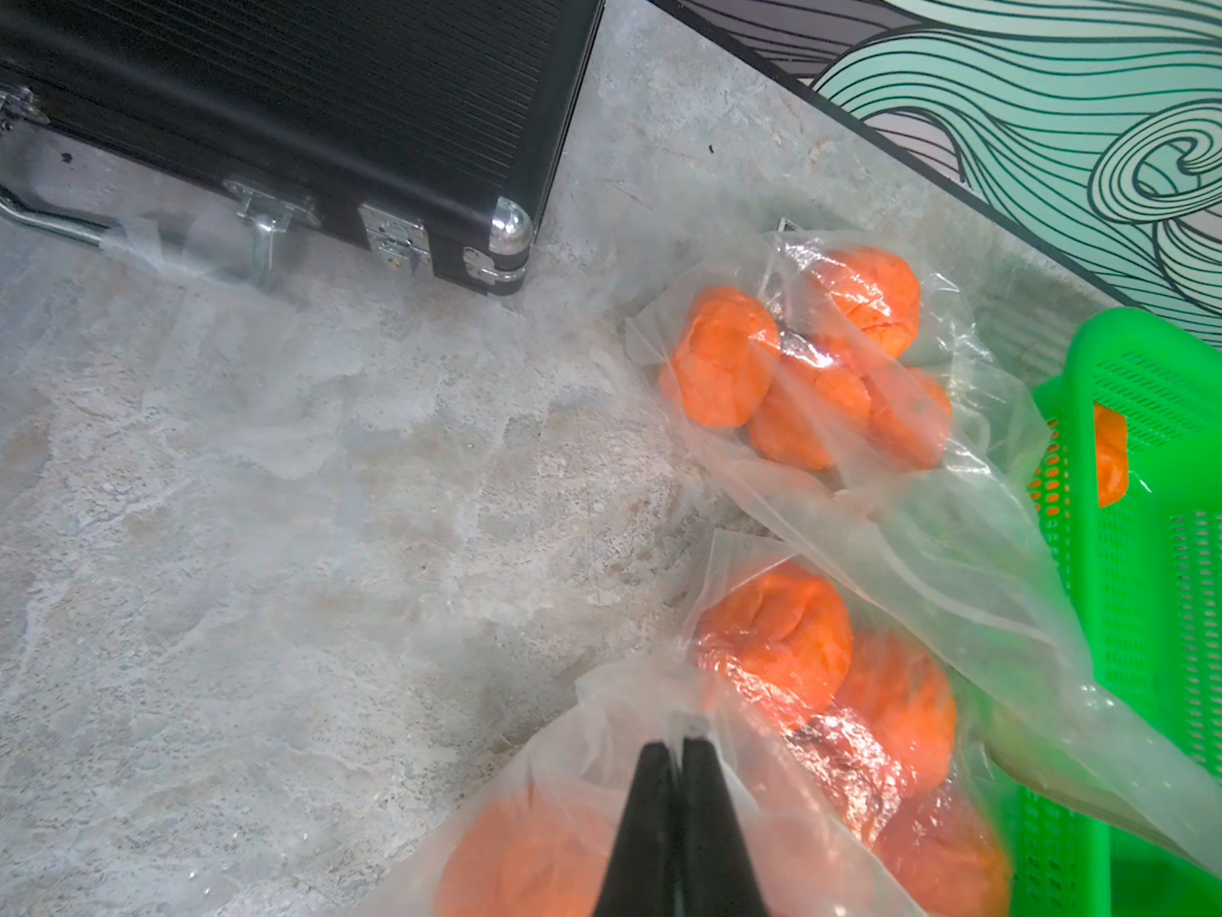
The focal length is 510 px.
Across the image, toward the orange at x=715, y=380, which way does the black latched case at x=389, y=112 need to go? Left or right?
right
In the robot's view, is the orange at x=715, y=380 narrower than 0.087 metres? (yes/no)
Yes
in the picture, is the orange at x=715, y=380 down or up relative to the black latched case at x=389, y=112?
down
